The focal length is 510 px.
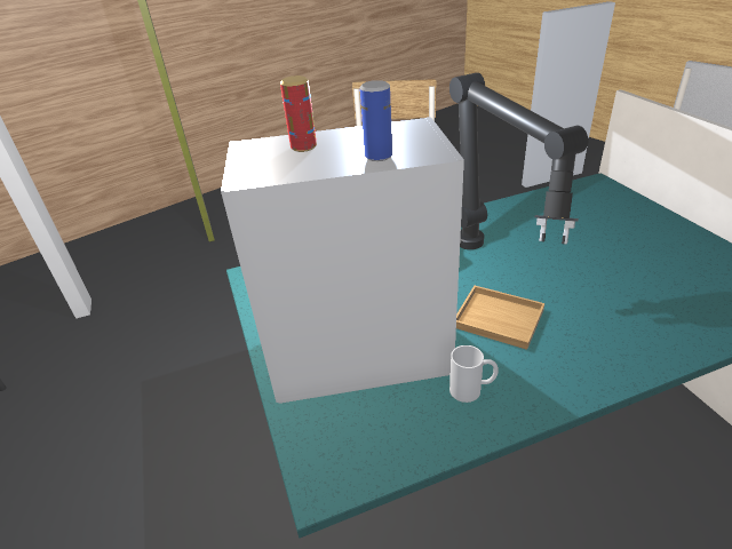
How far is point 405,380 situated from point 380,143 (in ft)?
1.95

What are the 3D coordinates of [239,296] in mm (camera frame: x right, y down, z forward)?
(-390, 69, 1572)

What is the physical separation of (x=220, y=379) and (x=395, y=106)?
1.58 meters

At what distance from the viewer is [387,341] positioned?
115.8 centimetres

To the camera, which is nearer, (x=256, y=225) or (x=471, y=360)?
(x=256, y=225)

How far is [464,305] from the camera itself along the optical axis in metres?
1.44

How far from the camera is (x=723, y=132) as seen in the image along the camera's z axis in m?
1.55

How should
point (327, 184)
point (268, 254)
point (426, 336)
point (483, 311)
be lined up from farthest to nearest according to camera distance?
point (483, 311), point (426, 336), point (268, 254), point (327, 184)

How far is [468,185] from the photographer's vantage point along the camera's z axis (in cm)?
158.8

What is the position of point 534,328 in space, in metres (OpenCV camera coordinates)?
(0.444, 0.143, 1.342)

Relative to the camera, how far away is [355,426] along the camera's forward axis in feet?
3.79

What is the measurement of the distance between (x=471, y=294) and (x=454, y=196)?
566 millimetres

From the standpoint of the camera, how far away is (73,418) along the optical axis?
203.5cm

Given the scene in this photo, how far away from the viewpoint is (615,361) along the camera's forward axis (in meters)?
1.25

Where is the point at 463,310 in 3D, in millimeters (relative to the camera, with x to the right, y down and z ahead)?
(276, 102, 1437)

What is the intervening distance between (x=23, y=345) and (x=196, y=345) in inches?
33.38

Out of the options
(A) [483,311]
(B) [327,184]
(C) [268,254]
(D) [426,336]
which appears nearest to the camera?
(B) [327,184]

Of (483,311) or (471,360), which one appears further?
(483,311)

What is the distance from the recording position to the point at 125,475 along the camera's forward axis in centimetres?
180.9

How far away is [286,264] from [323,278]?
3.18 inches

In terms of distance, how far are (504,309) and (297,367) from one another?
2.037 feet

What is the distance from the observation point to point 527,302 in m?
1.43
